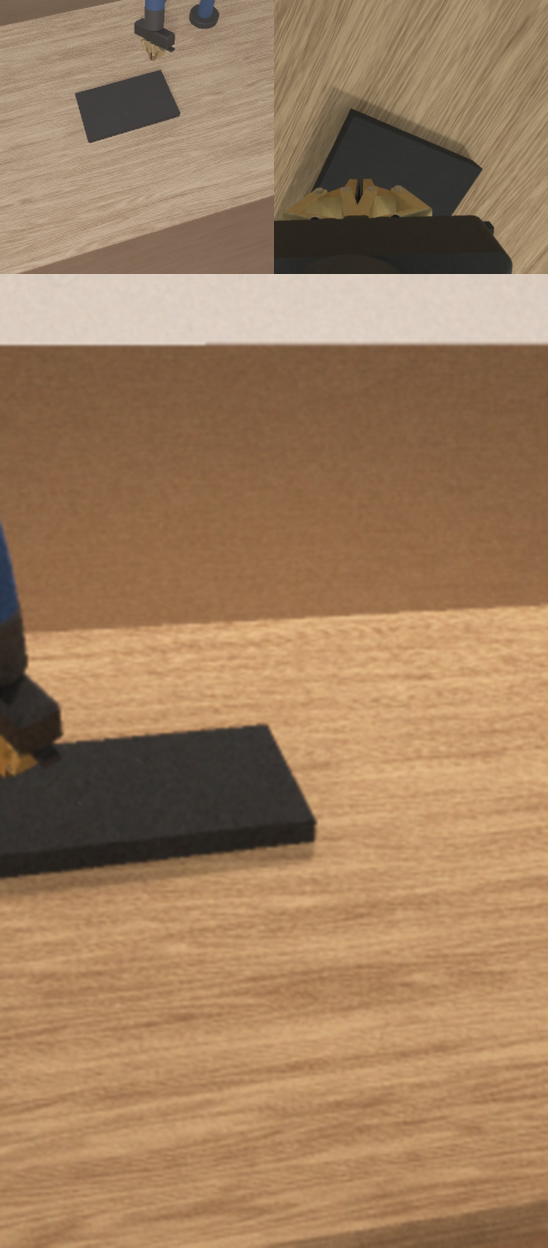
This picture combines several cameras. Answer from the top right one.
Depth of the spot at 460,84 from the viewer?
around 25.4 centimetres

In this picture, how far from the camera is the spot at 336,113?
around 22.6 centimetres

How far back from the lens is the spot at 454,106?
around 26.1 centimetres

